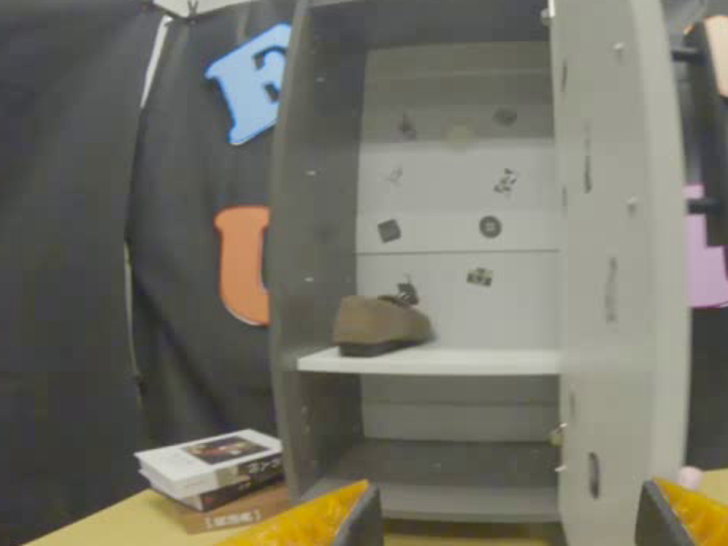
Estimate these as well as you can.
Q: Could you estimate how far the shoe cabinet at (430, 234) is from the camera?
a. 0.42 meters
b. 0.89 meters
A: b
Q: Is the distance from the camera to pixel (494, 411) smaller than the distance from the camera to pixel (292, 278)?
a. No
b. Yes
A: a
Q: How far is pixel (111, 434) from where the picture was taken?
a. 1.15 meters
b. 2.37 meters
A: a
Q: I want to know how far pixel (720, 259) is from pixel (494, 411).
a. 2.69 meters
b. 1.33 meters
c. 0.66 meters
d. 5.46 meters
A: c
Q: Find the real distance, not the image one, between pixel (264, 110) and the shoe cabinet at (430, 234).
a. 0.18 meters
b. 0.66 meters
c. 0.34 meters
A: b
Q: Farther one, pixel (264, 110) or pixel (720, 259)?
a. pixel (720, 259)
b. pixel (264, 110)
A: b
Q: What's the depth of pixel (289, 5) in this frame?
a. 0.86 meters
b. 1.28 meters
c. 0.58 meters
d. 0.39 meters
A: b
